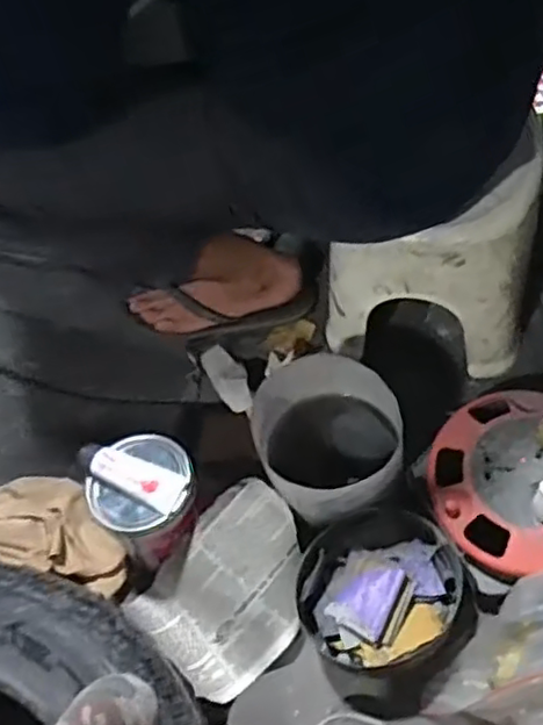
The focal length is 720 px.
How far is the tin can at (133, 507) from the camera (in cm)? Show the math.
Edges: (147, 433), (147, 571)
True size ≈ 14.1 cm
Apparent size = 571 - 433 = 138 px
Depth = focal length * true size / apparent size = 720 * 14.1 / 138 = 73.6 cm
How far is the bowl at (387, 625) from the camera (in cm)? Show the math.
Edges: (387, 506), (387, 718)
True size ≈ 21.2 cm
Apparent size = 718 - 506 = 212 px
Depth = focal length * true size / apparent size = 720 * 21.2 / 212 = 72.0 cm
